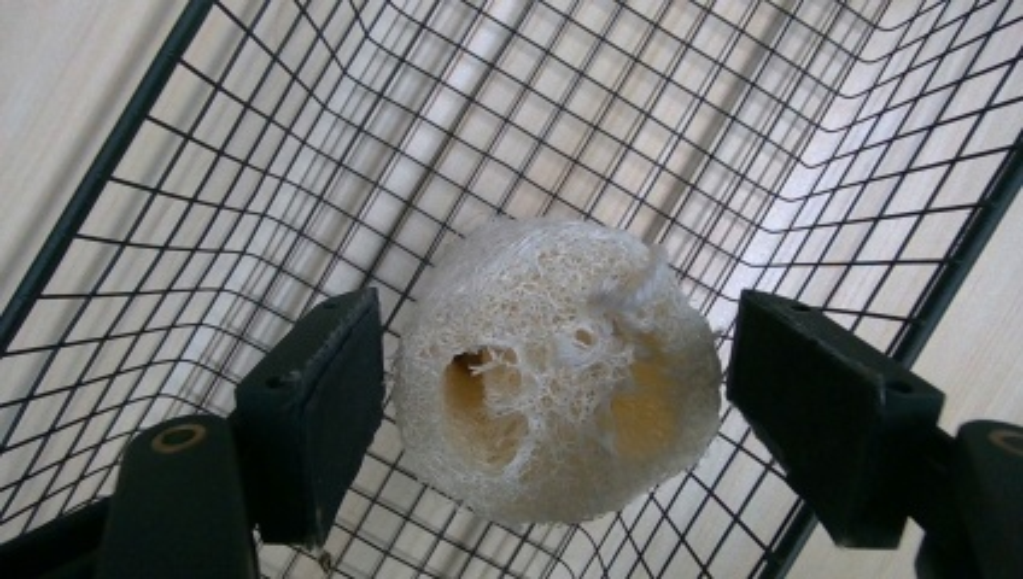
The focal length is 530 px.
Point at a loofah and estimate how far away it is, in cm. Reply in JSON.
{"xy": [556, 367], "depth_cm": 9.3}
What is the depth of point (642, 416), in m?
0.10
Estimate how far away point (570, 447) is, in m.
0.10
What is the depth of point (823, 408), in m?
0.07
